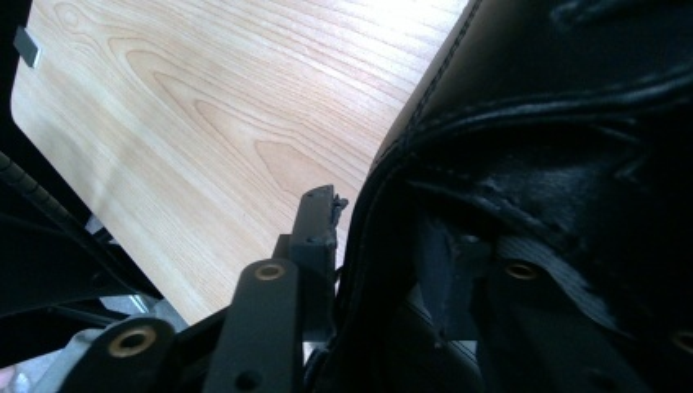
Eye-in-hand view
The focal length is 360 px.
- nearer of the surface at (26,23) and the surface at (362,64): the surface at (362,64)
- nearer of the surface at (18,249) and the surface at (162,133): the surface at (162,133)
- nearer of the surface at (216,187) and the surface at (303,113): the surface at (303,113)
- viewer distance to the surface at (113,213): 11 in
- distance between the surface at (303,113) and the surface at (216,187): 3 in
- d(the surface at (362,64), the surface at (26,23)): 15 in
